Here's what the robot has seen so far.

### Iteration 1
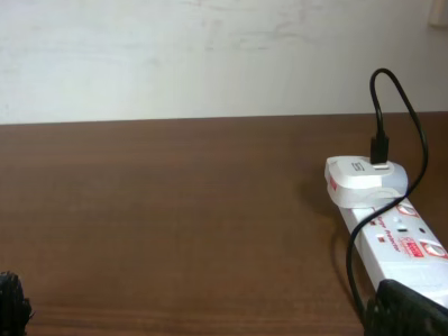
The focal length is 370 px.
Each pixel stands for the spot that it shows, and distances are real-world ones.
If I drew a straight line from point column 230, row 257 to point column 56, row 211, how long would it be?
20.6 cm
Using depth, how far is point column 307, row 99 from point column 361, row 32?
12.7 cm

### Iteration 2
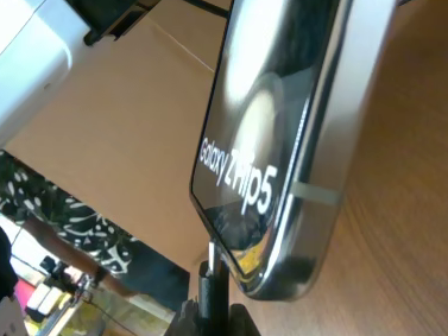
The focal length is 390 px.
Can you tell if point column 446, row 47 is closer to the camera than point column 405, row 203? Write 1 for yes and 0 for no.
0
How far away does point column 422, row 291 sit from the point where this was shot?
34.0 cm
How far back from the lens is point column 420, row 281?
35.0 cm
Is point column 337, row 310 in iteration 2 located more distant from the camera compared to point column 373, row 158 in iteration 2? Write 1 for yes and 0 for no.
0
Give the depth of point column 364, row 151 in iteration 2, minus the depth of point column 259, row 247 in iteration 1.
21.6 cm

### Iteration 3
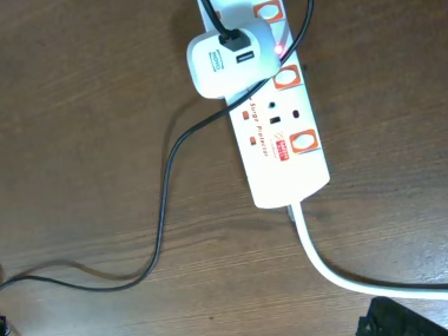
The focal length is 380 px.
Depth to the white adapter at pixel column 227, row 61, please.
29.1 cm

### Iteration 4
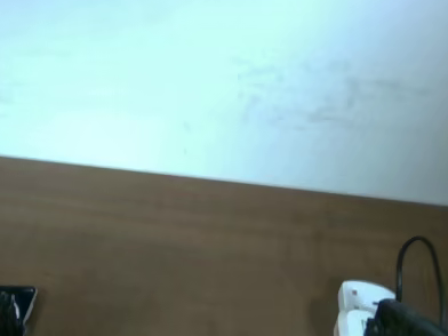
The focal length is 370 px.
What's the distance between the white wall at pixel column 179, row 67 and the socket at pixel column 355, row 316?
37.1 cm
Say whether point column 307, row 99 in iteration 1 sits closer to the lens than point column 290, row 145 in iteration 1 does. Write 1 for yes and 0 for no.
0
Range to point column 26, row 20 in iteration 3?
38.7 cm
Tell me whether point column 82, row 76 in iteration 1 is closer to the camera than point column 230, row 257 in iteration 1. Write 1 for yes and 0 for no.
0
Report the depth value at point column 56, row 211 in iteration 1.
40.0 cm
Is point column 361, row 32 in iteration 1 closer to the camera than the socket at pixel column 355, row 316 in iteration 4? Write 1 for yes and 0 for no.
0
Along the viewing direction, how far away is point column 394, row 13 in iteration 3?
32.1 cm
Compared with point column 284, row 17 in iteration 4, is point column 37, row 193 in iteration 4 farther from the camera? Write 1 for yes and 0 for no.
1
